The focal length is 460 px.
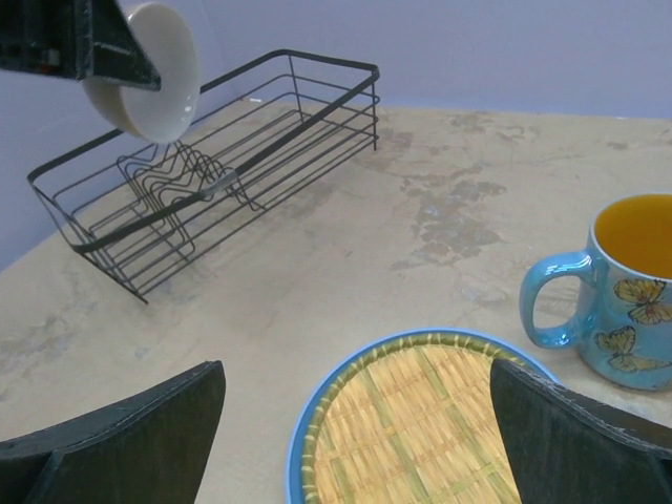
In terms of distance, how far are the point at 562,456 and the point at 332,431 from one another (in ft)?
0.836

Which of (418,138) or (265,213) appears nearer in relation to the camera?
(265,213)

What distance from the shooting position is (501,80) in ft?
2.082

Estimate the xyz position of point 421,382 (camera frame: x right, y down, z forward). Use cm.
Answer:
(6.5, 9.9, 34.0)

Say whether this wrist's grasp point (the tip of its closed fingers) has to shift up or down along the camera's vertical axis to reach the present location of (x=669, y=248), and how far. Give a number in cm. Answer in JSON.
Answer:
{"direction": "up", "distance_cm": 4.0}

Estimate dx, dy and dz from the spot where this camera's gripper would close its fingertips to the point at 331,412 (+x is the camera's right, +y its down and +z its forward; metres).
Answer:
(-0.009, 0.080, 0.190)

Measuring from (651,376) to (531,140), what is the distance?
1.197 feet

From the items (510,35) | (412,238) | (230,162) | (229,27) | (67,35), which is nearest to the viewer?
(67,35)

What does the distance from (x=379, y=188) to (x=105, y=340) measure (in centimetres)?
35.9

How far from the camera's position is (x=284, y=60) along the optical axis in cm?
82.3

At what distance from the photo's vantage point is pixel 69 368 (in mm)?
478

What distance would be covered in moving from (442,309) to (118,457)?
0.356m

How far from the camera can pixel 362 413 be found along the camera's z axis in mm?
333

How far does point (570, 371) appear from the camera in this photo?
0.337m

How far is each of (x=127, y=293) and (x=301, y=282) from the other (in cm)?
21.9

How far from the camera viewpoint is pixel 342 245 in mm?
514

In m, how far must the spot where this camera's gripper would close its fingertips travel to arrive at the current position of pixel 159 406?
0.064

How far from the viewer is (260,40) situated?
831 millimetres

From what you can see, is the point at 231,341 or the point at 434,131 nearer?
the point at 231,341

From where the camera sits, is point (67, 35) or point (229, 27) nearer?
point (67, 35)

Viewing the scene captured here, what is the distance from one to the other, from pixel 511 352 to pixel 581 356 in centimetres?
6.2

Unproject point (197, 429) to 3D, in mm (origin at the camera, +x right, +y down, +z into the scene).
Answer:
(-37, 47, 122)

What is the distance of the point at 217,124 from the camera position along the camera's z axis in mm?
869

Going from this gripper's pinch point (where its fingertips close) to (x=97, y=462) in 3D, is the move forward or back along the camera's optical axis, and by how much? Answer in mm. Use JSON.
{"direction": "back", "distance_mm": 70}

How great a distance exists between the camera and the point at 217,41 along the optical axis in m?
0.888

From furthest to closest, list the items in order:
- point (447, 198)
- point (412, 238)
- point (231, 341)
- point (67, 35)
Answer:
1. point (447, 198)
2. point (412, 238)
3. point (231, 341)
4. point (67, 35)

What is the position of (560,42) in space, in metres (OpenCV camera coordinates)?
(0.284, -0.265, 0.562)
